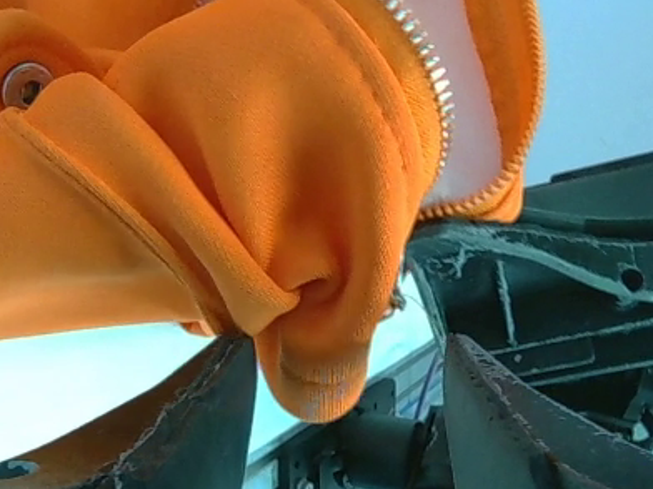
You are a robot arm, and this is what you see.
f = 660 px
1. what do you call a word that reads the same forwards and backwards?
it's called a palindrome, like "level".
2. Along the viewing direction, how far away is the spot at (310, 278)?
Approximately 5.7 inches.
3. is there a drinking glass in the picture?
no, i don't see one
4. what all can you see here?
an orange piece of fabric with a zipper and a round metal fastener, dark gripper fingers, and some dark machine-like parts.
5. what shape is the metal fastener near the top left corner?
round, like a ring
